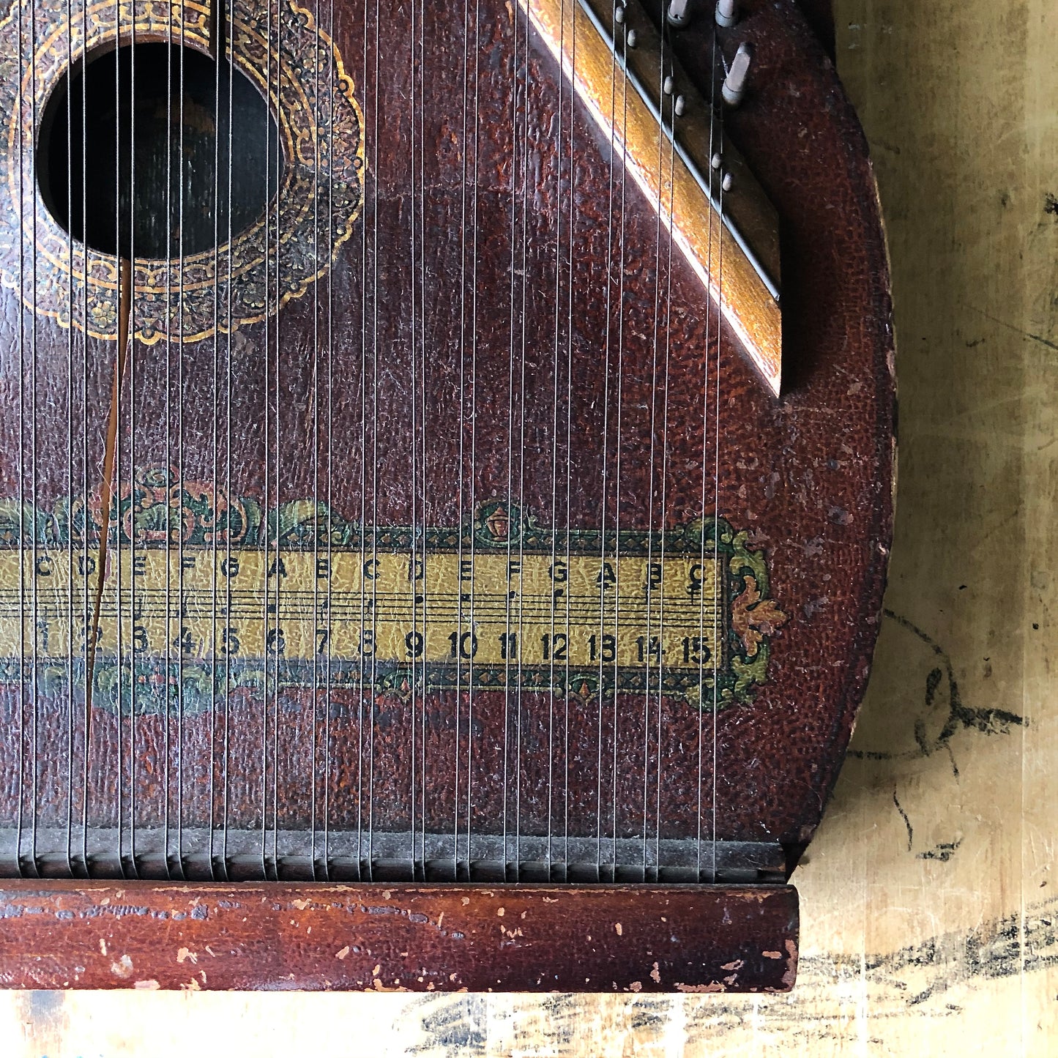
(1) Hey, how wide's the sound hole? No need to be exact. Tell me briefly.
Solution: Roughly 6 centimetres.
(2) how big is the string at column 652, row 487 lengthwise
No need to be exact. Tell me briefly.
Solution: Maybe 20 centimetres.
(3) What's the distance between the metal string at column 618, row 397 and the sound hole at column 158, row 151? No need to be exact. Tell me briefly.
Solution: 14 centimetres or so.
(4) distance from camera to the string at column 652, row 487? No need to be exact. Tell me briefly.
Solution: I'd estimate 37 centimetres.
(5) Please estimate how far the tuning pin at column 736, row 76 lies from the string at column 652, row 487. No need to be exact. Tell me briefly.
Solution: About 10 centimetres.
